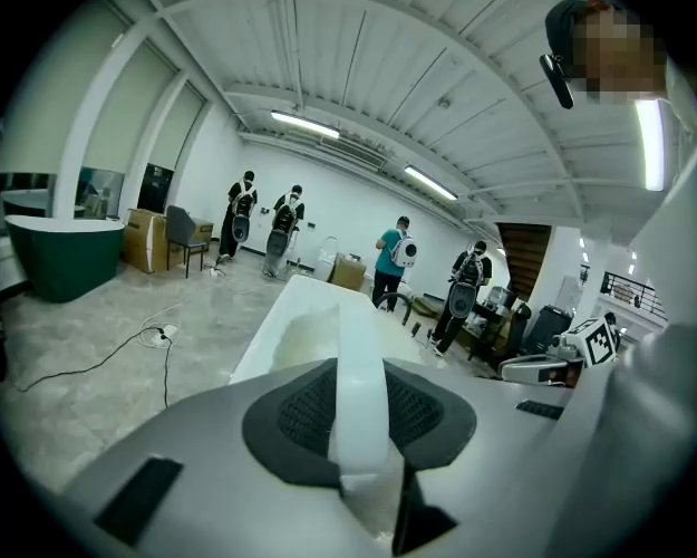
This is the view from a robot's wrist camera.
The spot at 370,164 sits 288 centimeters from the camera.
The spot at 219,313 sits 133 centimeters from the camera.
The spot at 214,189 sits 257 centimeters from the camera.
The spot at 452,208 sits 346 centimeters from the camera.
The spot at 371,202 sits 355 centimeters from the camera.
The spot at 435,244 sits 402 centimeters from the camera.
